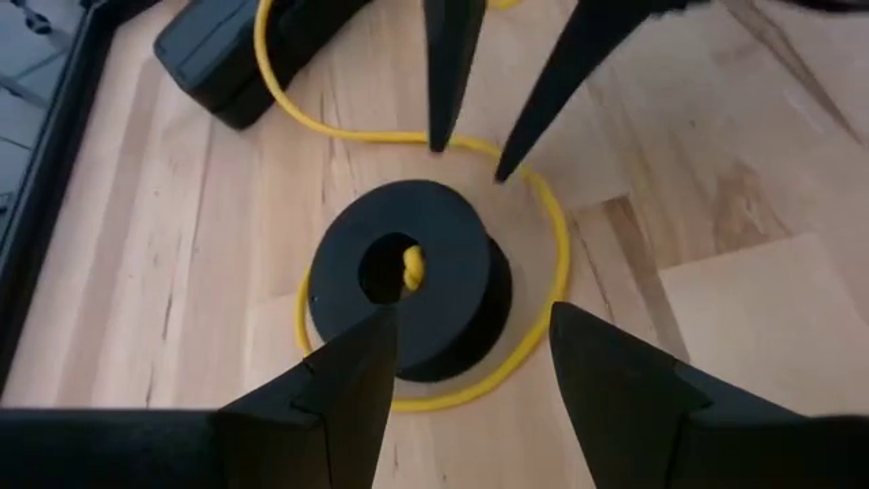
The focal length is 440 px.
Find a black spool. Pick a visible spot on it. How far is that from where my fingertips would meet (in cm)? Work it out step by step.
Where the fingertips would meet: at (478, 325), depth ≈ 11.0 cm
Black spool: at (412, 212), depth ≈ 15.3 cm
Ahead = object depth - fingertip depth = 15.3 - 11.0 = 4.3 cm
Right of the fingertips ≈ -1.9 cm
Down from the fingertips ≈ -3.2 cm
Straight-line distance = √(ahead² + right² + down²) = √(4.3² + (-1.9)² + (-3.2)²) = 5.7 cm
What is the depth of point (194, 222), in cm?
25.1
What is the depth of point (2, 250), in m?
0.288
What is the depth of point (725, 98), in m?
0.160
